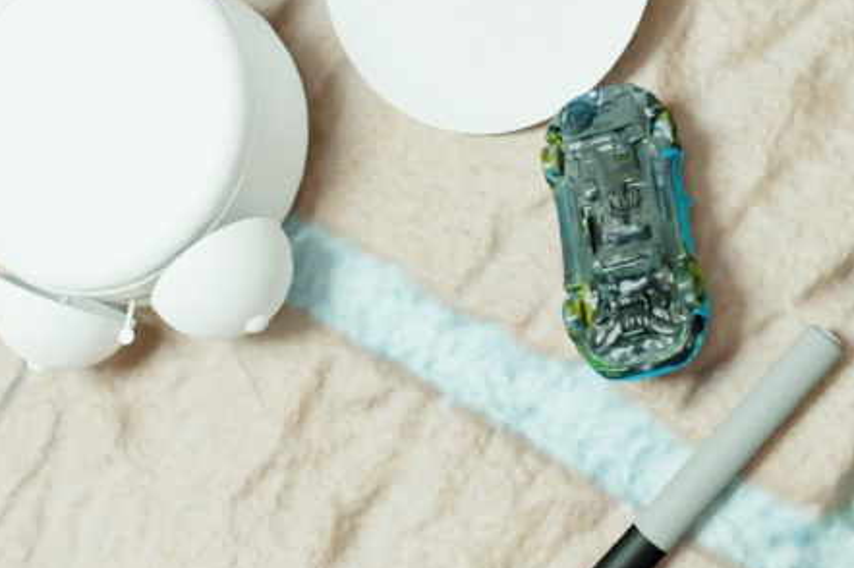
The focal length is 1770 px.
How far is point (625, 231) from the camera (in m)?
0.59
